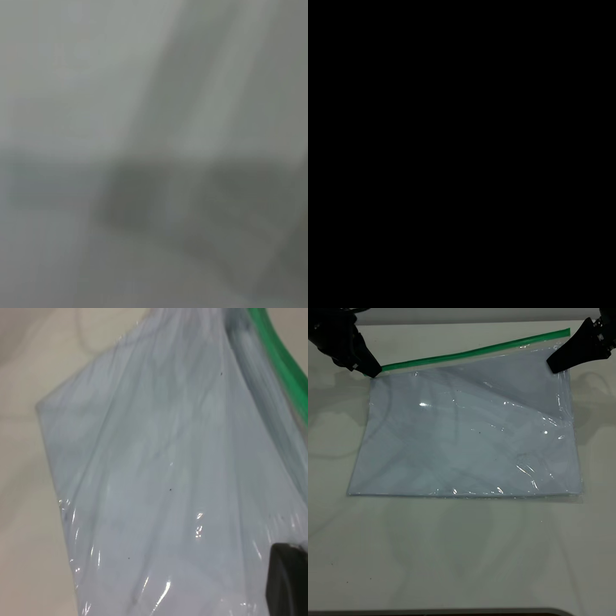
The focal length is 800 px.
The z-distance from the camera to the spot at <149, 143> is 17.0 centimetres.
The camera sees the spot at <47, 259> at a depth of 17.0 centimetres.
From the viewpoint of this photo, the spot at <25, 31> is 16.6 centimetres away.
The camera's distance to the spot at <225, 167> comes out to 17.2 centimetres.
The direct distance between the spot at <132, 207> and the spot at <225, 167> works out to 2.2 centimetres.
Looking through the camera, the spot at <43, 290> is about 17.0 centimetres away.
